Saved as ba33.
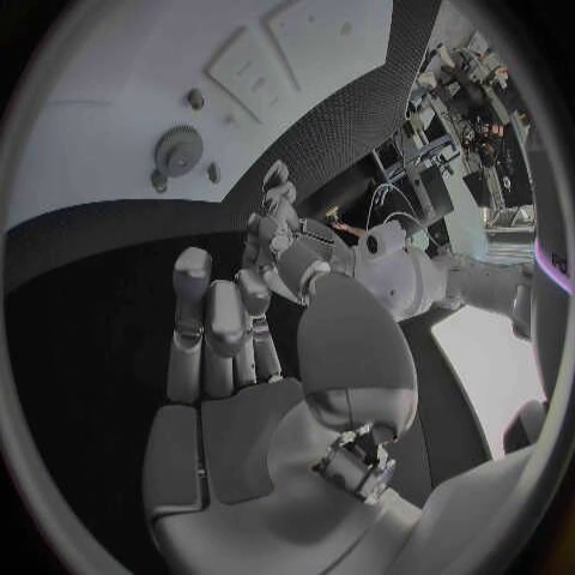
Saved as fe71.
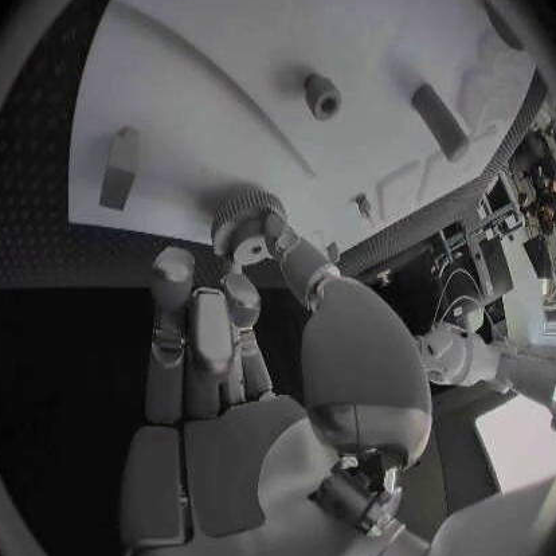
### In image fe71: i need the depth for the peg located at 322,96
The range from the camera to the peg located at 322,96 is 0.054 m.

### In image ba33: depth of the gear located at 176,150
In camera coordinates, the gear located at 176,150 has a depth of 0.135 m.

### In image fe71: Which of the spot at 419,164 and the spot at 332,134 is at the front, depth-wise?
Of the spot at 419,164 and the spot at 332,134, the shallower in depth is the spot at 332,134.

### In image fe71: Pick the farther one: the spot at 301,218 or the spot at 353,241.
Measured from the camera, the farther of the spot at 301,218 and the spot at 353,241 is the spot at 353,241.

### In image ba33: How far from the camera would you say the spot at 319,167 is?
The image puts the spot at 319,167 at a depth of 0.437 m.

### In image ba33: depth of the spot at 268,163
Relative to the camera, the spot at 268,163 sits at a depth of 0.302 m.

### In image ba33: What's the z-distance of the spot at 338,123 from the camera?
The camera's distance to the spot at 338,123 comes out to 0.271 m.

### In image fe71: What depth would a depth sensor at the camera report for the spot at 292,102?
The z-distance from the camera to the spot at 292,102 is 0.071 m.

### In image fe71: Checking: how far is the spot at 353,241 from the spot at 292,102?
The 3D distance between the spot at 353,241 and the spot at 292,102 comes to 0.287 m.

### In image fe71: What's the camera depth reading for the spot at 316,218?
Seen from the camera, the spot at 316,218 lies at a depth of 0.202 m.

